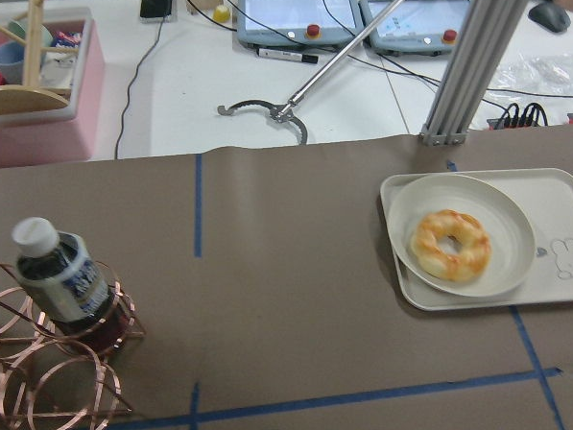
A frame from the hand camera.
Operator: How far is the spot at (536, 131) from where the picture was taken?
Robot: 29.4 in
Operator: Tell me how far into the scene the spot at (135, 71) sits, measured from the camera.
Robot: 39.4 in
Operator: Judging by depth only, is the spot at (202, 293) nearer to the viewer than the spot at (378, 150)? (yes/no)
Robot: yes
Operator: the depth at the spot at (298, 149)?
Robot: 28.4 in
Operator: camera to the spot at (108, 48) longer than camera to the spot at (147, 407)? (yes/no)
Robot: yes
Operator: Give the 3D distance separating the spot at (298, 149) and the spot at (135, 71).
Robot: 19.6 in
